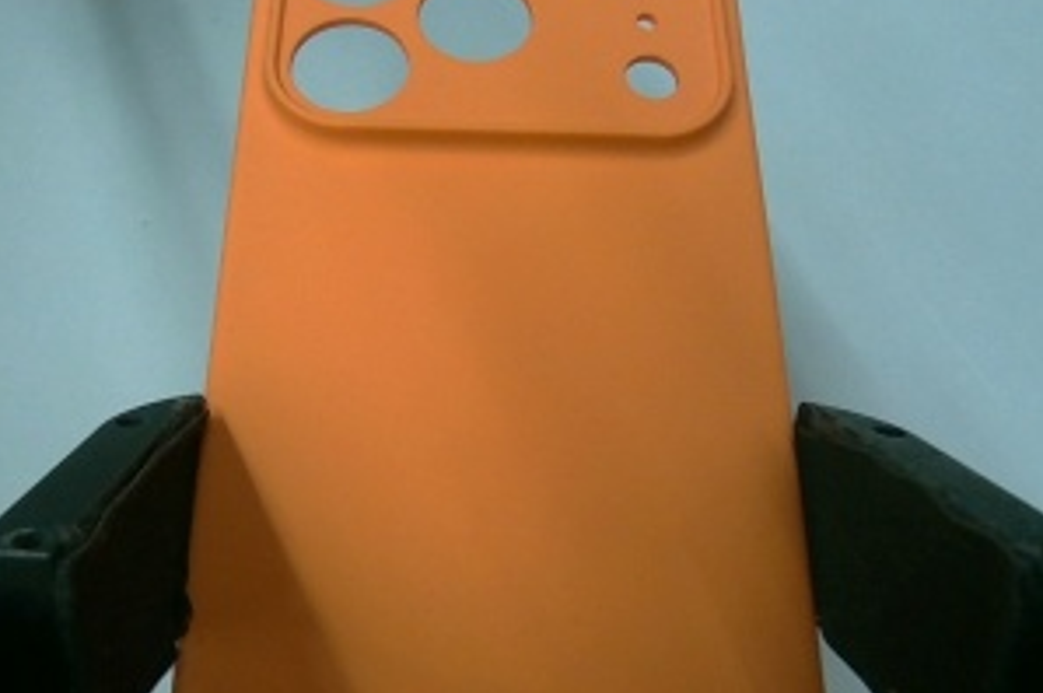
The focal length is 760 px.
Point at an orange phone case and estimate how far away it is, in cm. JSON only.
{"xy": [505, 624], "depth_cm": 8.0}
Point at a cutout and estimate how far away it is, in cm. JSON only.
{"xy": [474, 12], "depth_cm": 22.9}
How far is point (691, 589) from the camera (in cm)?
8.1
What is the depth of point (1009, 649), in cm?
5.6
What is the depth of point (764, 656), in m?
0.079
